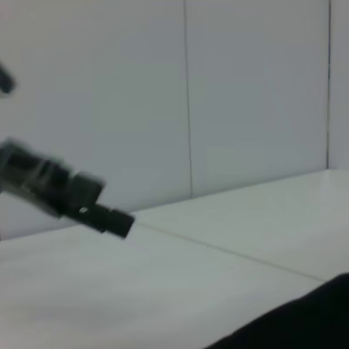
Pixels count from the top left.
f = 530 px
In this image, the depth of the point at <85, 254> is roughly 72.7 cm.
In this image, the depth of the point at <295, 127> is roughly 118.7 cm.
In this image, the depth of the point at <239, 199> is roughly 101.1 cm.
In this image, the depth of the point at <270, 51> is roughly 111.1 cm.
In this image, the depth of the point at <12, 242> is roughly 81.0 cm.
